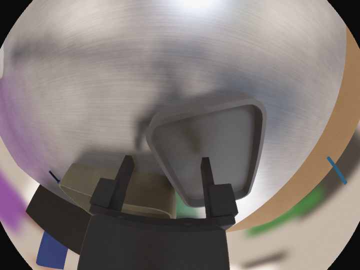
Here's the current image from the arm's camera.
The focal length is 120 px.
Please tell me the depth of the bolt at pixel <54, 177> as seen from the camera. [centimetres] 17.5 cm
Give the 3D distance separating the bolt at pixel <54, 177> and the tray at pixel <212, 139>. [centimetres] 34.8 cm
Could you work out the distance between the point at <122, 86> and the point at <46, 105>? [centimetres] 11.7 cm
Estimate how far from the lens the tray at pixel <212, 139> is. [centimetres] 10.2 cm
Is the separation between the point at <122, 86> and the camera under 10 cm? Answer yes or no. yes
